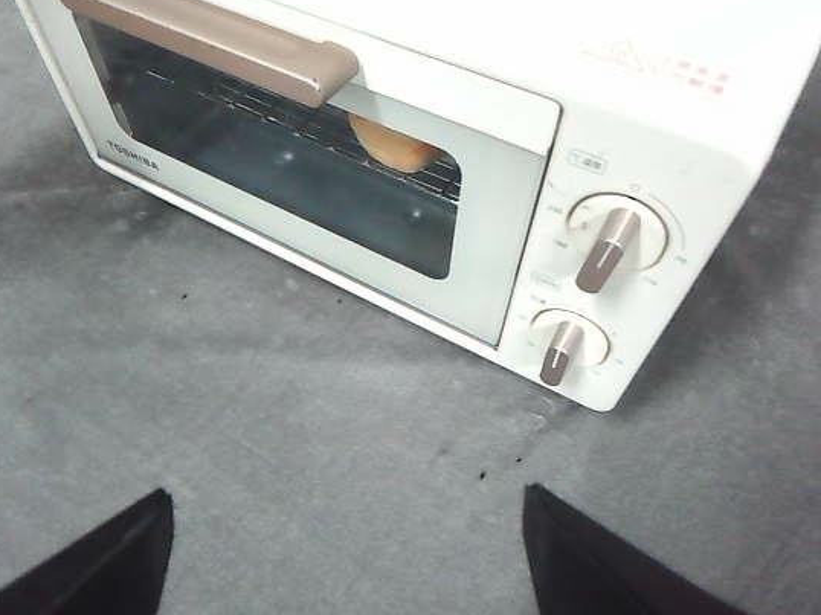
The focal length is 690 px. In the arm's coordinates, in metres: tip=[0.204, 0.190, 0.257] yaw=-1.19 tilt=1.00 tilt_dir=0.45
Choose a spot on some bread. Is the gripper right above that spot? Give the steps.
Bread: pixel (397, 147)
Spot straight below the gripper: below the picture
Gap right in the picture ≈ 0.014 m
Gap up in the picture ≈ 0.225 m
Picture right, in the arm's axes = (cos(yaw), sin(yaw)) = (cos(-1.19), sin(-1.19)) = (0.372, -0.928)
Picture up, in the arm's axes = (-sin(yaw), cos(yaw)) = (0.928, 0.372)
Move = gap right × picture right + gap up × picture up = 0.014 × (0.372, -0.928) + 0.225 × (0.928, 0.372) = (0.214, 0.071) m
New position = tip + move = (0.204, 0.190) + (0.214, 0.071) = (0.418, 0.261) m
Length of the move = √(0.214² + 0.071²) = 0.225 m
Lined up (within 0.02 m)? 0.225 ≥ 0.02, so no
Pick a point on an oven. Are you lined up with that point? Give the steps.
Oven: pixel (486, 164)
Spot straight below the gripper: below the picture
Gap right in the picture ≈ 0.048 m
Gap up in the picture ≈ 0.170 m
Picture right, in the arm's axes = (cos(yaw), sin(yaw)) = (cos(-1.19), sin(-1.19)) = (0.372, -0.928)
Picture up, in the arm's axes = (-sin(yaw), cos(yaw)) = (0.928, 0.372)
Move = gap right × picture right + gap up × picture up = 0.048 × (0.372, -0.928) + 0.170 × (0.928, 0.372) = (0.176, 0.019) m
New position = tip + move = (0.204, 0.190) + (0.176, 0.019) = (0.380, 0.209) m
Length of the move = √(0.176² + 0.019²) = 0.177 m
Lined up (within 0.02 m)? 0.177 ≥ 0.02, so no
